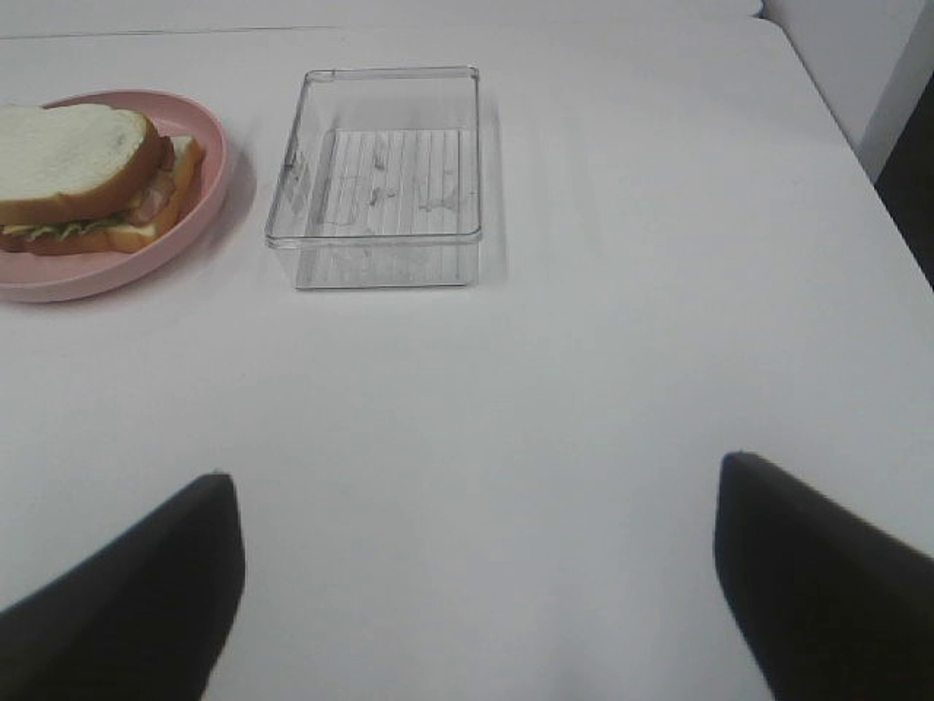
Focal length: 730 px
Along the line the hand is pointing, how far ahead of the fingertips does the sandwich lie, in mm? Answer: 371 millimetres
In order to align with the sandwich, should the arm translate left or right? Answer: left
